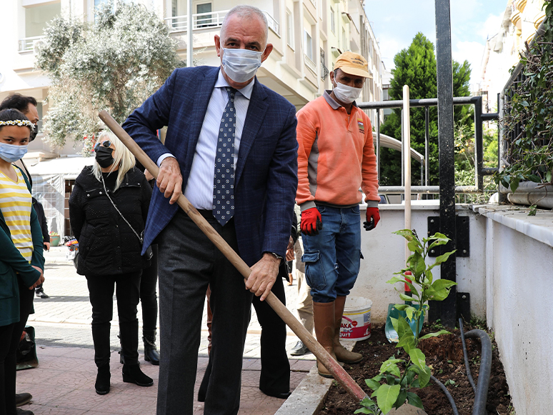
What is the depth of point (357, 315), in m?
4.488
